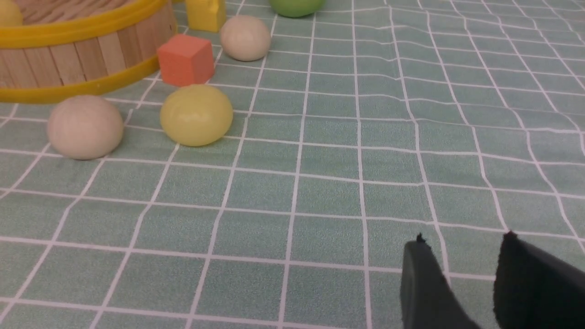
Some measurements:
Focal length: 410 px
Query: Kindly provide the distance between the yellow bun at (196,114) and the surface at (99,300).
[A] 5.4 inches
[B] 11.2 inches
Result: A
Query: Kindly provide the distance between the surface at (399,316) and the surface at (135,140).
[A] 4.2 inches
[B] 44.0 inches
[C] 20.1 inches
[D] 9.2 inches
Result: D
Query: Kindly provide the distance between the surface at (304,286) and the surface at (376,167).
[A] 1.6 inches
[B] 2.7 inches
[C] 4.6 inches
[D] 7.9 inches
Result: C
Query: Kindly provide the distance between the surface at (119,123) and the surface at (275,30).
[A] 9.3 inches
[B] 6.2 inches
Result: A
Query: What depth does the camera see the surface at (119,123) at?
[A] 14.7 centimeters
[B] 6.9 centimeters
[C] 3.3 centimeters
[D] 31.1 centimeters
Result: D
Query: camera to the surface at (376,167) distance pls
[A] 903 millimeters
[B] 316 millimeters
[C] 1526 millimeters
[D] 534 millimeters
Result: B
